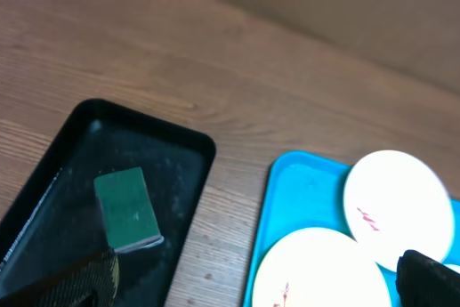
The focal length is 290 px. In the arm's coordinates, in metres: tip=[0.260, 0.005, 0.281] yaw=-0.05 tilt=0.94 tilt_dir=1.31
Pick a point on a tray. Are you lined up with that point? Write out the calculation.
Tray: at (307, 176)
Where the gripper would land, going straight down: (189, 290)
Gap right in the image: about 0.160 m
Gap up in the image: about 0.164 m
Image right, in the arm's axes = (cos(yaw), sin(yaw)) = (cos(-0.05), sin(-0.05)) = (0.999, -0.050)
Image up, in the arm's axes = (-sin(yaw), cos(yaw)) = (0.050, 0.999)
Move = gap right * image right + gap up * image up = 0.160 * (0.999, -0.050) + 0.164 * (0.050, 0.999) = (0.168, 0.156) m
Goal = tip + move = (0.260, 0.005) + (0.168, 0.156) = (0.428, 0.161) m
Distance to move = sqrt(0.168^2 + 0.156^2) = 0.229 m
Lined up (within 0.02 m)? 0.229 >= 0.02, so no
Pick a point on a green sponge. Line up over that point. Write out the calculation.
Green sponge: at (129, 218)
Where the gripper would land, going straight down: (189, 290)
Gap right in the image: about -0.079 m
Gap up in the image: about 0.074 m
Image right, in the arm's axes = (cos(yaw), sin(yaw)) = (cos(-0.05), sin(-0.05)) = (0.999, -0.050)
Image up, in the arm's axes = (-sin(yaw), cos(yaw)) = (0.050, 0.999)
Move = gap right * image right + gap up * image up = -0.079 * (0.999, -0.050) + 0.074 * (0.050, 0.999) = (-0.075, 0.078) m
Goal = tip + move = (0.260, 0.005) + (-0.075, 0.078) = (0.185, 0.083) m
Distance to move = sqrt((-0.075)^2 + 0.078^2) = 0.108 m
Lined up already (within 0.02 m)? 0.108 >= 0.02, so no
